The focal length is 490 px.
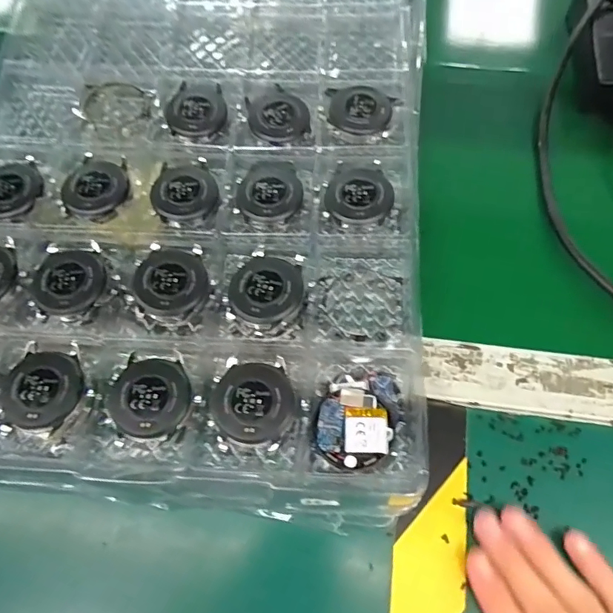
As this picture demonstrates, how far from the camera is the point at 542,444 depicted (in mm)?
286

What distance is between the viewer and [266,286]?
0.286 metres

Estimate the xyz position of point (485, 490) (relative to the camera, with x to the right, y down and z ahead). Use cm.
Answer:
(10.3, 10.6, 27.6)

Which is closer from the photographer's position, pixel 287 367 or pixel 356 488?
pixel 356 488

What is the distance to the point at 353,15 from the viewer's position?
1.314 ft

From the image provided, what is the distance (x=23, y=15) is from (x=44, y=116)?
0.315 feet

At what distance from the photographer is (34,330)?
29.0cm

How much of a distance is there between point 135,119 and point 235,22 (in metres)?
0.127

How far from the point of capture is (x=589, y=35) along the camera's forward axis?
1.309ft

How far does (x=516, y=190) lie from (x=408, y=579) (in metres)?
0.271

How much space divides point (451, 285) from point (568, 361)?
3.37 inches

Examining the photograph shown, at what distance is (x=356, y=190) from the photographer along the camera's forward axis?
318 mm

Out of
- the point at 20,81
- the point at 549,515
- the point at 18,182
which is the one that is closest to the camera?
the point at 549,515

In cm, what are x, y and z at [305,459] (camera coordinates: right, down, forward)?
(0.0, 7.9, 24.7)

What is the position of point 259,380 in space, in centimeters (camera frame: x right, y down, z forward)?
(-2.6, 4.1, 26.3)

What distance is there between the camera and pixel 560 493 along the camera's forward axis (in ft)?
0.901

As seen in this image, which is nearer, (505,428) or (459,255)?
(505,428)

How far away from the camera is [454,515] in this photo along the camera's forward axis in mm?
270

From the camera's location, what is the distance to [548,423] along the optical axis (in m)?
0.291

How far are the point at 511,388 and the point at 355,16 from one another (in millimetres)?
309

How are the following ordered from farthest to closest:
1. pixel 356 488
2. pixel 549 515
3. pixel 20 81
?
pixel 20 81 → pixel 549 515 → pixel 356 488

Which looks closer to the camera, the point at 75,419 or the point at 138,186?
the point at 75,419

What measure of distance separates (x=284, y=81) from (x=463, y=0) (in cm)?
19.4
